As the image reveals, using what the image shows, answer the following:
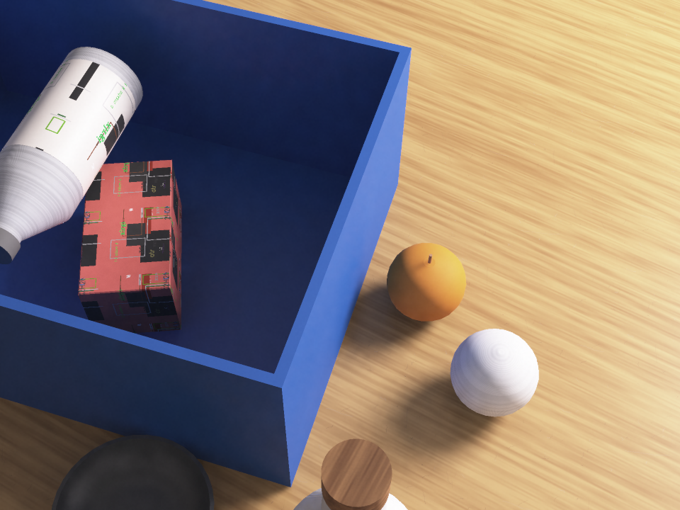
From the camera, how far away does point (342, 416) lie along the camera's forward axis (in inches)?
29.02

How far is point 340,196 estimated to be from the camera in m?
0.852

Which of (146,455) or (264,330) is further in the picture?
(264,330)

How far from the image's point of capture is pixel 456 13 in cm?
99.1

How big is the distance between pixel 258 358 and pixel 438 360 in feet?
0.479

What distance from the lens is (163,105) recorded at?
86.3cm

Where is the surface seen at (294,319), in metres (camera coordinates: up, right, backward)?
(-0.053, -0.038, -0.782)

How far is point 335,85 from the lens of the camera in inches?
30.37

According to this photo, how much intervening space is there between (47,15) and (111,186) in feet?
0.548

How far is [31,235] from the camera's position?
0.712m

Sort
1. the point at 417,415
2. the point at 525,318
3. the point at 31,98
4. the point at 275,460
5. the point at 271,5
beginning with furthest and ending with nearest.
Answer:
the point at 271,5 → the point at 31,98 → the point at 525,318 → the point at 417,415 → the point at 275,460

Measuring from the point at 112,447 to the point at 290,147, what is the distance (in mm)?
312

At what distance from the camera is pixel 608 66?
95.1 centimetres

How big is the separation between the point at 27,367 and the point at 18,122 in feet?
1.047

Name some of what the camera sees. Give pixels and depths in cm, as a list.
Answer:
- ball (494, 372): 69.0 cm

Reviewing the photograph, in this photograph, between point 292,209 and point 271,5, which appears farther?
point 271,5

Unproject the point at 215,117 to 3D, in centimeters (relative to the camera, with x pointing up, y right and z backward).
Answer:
(12.4, -11.2, -85.4)

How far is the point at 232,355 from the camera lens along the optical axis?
0.762 metres
